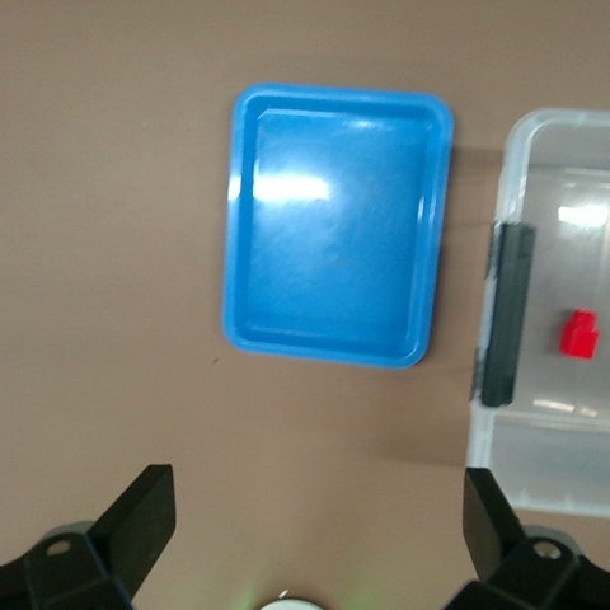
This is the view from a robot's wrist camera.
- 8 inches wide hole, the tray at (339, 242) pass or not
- No.
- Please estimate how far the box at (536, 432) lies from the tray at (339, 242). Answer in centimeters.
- 35.7 centimeters.
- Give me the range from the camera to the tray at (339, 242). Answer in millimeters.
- 633 millimeters.
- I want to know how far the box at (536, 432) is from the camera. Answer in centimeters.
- 64.1 centimeters.
